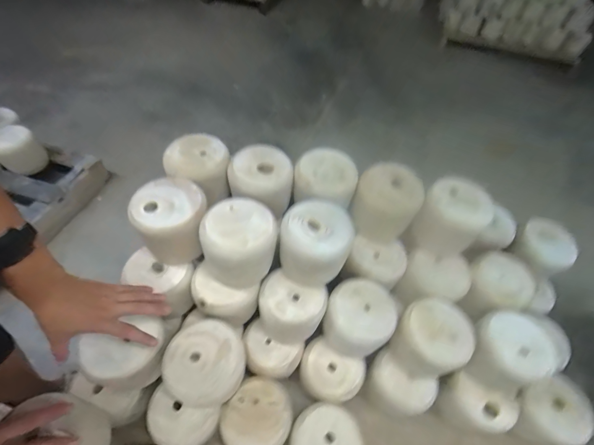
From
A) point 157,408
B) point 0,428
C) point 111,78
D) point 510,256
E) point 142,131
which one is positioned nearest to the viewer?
point 0,428

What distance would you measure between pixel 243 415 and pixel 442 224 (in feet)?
1.764

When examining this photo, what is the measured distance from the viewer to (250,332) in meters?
0.660

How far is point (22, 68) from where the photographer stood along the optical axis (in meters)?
1.559

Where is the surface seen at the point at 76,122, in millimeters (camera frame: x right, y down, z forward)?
(-1085, -491, 1495)

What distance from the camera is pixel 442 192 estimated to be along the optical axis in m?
0.611

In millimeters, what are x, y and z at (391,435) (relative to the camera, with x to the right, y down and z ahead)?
(203, 461, 657)

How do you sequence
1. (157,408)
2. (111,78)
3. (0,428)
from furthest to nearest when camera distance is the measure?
(111,78), (157,408), (0,428)

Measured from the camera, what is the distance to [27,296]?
41.1cm

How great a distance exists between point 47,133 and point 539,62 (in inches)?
91.86

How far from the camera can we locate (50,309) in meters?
0.425

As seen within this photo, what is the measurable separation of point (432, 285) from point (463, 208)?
198 millimetres

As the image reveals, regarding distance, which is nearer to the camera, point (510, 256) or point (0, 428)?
point (0, 428)

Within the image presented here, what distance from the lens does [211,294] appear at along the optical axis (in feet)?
1.895

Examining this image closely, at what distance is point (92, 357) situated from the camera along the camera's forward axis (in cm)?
50.1

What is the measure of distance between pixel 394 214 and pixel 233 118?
1.176m

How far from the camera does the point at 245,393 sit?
0.605m

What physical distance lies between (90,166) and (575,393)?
149.0cm

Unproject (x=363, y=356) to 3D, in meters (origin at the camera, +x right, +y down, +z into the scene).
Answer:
(0.140, 0.284, 0.643)

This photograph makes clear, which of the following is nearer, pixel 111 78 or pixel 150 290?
pixel 150 290

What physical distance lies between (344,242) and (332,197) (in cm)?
12.2

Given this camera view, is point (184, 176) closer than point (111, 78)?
Yes

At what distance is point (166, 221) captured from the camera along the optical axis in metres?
0.544
